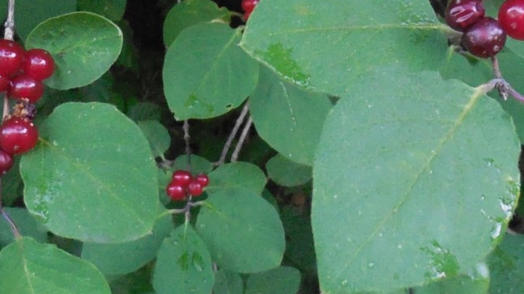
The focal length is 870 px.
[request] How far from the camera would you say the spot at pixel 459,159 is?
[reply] 18.3 cm.
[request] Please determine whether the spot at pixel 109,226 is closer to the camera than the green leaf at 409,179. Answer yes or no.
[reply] No.
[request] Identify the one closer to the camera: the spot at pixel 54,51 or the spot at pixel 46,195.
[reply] The spot at pixel 46,195.
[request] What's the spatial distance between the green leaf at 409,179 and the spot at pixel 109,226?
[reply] 8.7 cm.
